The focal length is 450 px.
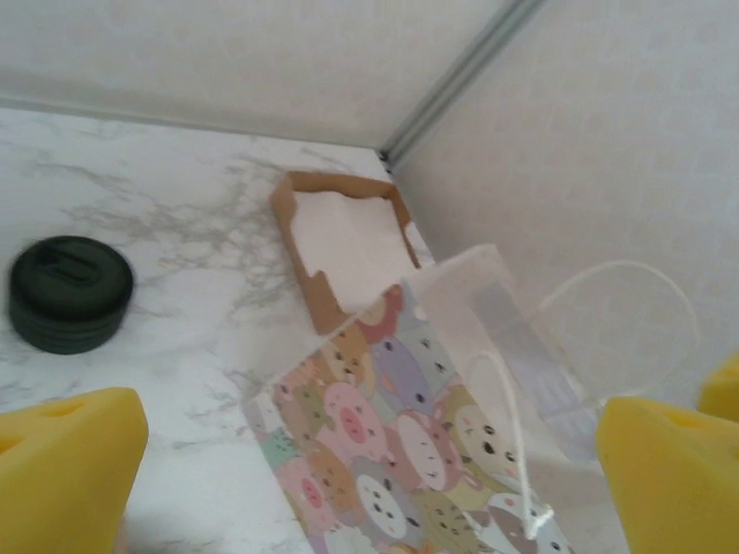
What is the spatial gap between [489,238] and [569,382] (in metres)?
0.479

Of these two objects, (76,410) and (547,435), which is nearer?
(76,410)

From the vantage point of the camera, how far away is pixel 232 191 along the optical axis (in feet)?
1.912

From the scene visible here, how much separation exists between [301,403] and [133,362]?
0.545ft

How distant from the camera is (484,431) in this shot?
0.793 ft

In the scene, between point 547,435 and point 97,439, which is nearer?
point 97,439

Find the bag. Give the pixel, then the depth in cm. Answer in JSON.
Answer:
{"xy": [380, 462], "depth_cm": 30.9}

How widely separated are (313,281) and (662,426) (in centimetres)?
47.8

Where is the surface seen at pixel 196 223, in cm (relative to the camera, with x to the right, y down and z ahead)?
(-19.9, -6.0, 52.5)

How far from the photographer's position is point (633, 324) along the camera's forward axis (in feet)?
2.043

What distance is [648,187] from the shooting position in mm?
592

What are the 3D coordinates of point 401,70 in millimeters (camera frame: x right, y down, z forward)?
(52, -321, 708)

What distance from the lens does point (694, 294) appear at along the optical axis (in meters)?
0.567

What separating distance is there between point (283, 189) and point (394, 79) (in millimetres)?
289

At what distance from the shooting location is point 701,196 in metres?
0.552

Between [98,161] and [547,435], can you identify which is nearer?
[547,435]

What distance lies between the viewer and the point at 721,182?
0.537 meters

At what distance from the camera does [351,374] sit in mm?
313
